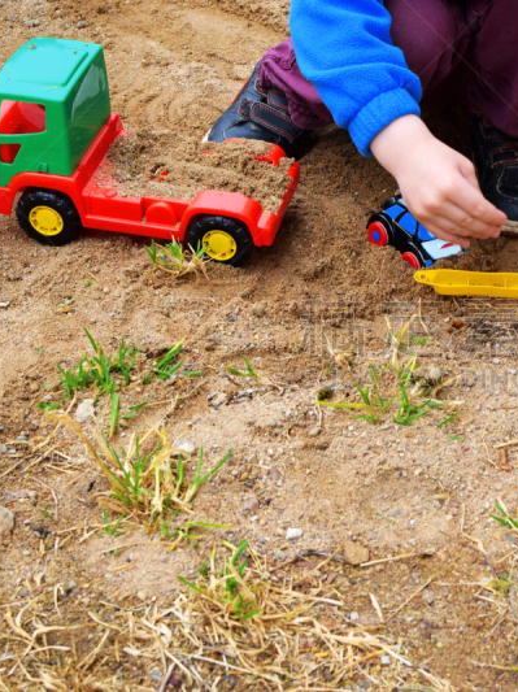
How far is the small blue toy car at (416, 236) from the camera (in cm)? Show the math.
Opposite edges: (387, 199), (451, 256)
Real span ≈ 7.6 cm
Apparent span = √((451 − 387)² + (256 − 199)²) = 86 px
Focal length ≈ 1610 px
Depth = focal length × real span ÷ apparent span = 1610 × 7.6 ÷ 86 = 142.3 cm
